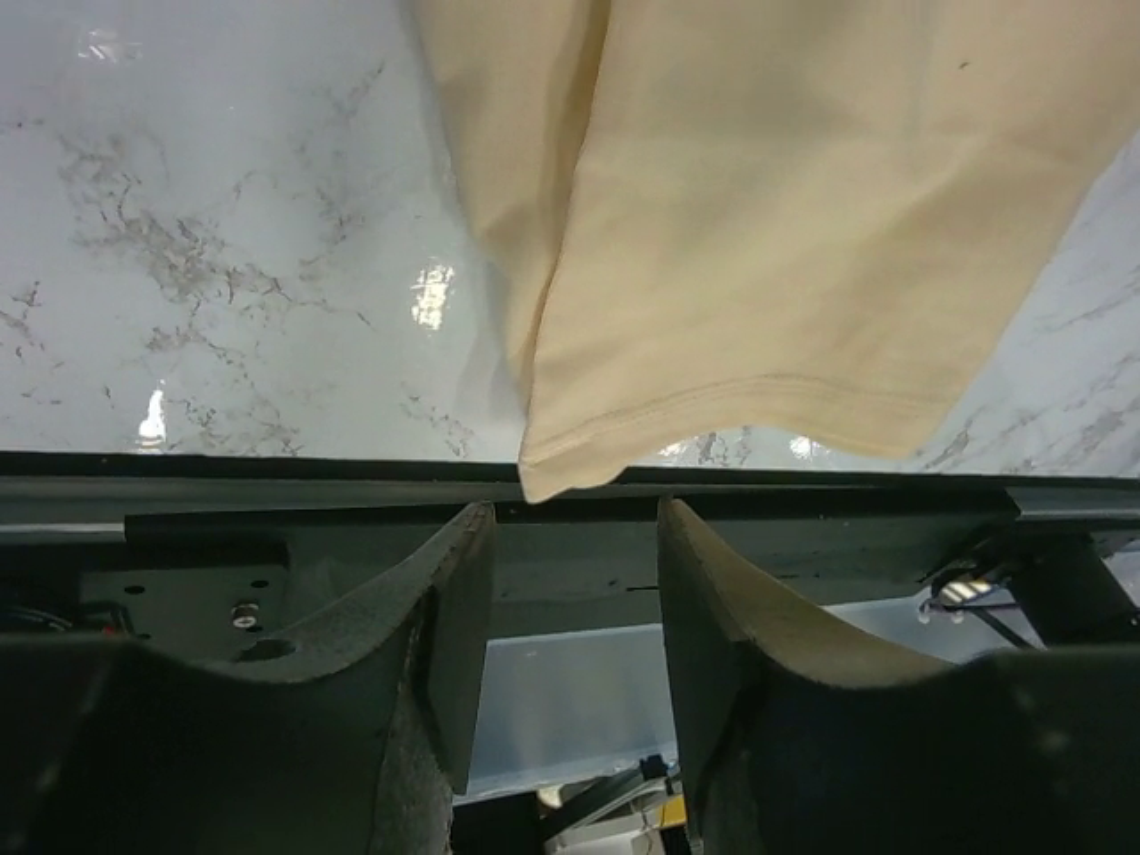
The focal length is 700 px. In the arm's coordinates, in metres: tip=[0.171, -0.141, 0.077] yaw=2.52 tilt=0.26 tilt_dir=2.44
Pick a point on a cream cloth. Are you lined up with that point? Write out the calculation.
Cream cloth: at (757, 212)
Going straight down, the gripper lands at: (513, 325)
Offset right in the image ≈ 0.065 m
Offset up in the image ≈ 0.024 m
Image right, in the arm's axes = (cos(yaw), sin(yaw)) = (cos(2.52), sin(2.52)) = (-0.813, 0.582)
Image up, in the arm's axes = (-sin(yaw), cos(yaw)) = (-0.582, -0.813)
Move = offset right · image right + offset up · image up = 0.065 · (-0.813, 0.582) + 0.024 · (-0.582, -0.813) = (-0.067, 0.018) m
Target = tip + move = (0.171, -0.141) + (-0.067, 0.018) = (0.104, -0.123) m
Distance to move = √((-0.067)² + 0.018²) = 0.069 m
Lined up (within 0.02 m)? 0.069 ≥ 0.02, so no
